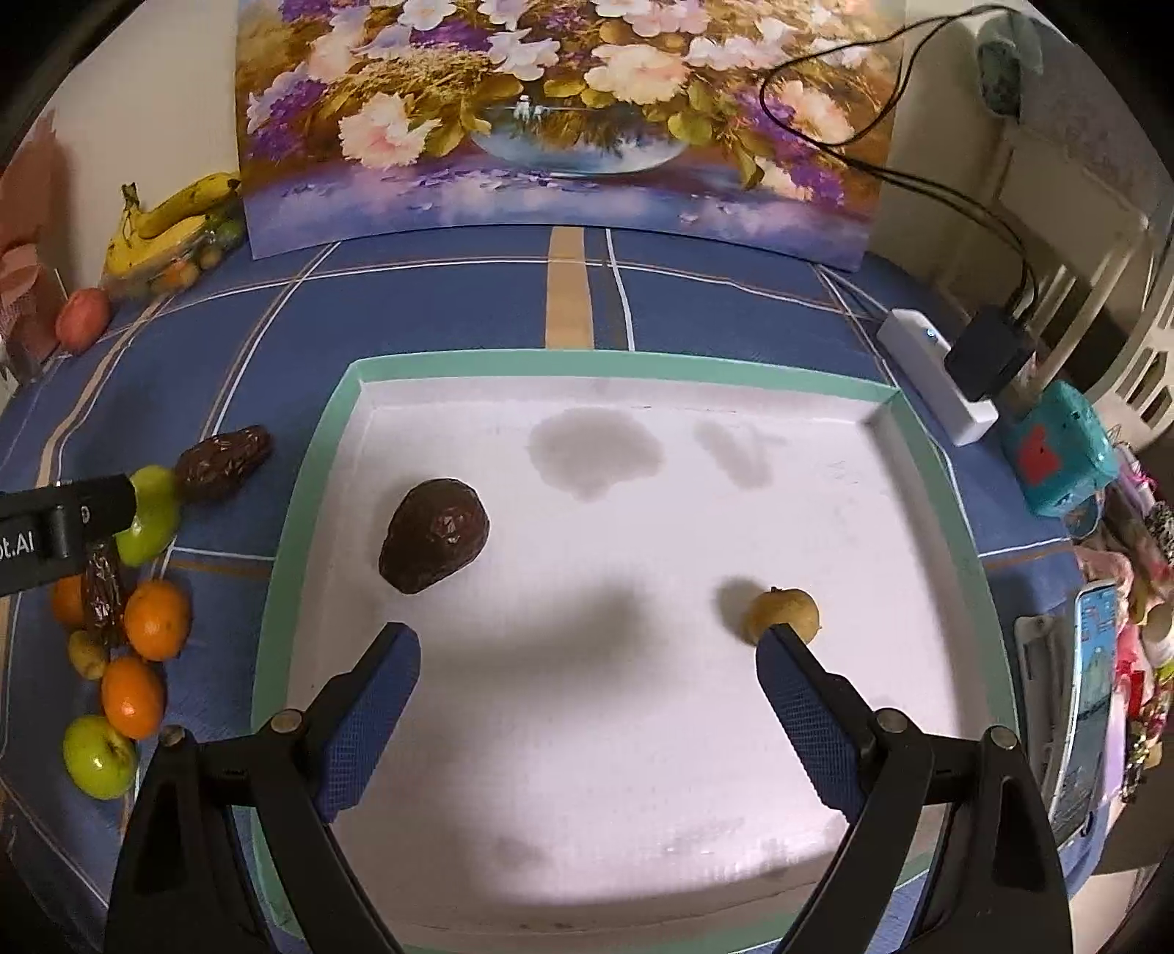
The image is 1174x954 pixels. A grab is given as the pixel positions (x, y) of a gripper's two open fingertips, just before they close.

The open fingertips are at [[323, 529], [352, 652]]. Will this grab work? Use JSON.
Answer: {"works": false, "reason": "misses"}

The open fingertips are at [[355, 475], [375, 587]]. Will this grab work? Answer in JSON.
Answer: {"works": false, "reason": "slips"}

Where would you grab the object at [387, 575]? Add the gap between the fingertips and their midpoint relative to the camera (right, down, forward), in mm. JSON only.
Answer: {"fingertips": [[419, 471], [463, 633]], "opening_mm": 71, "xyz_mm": [-55, 15, 162]}

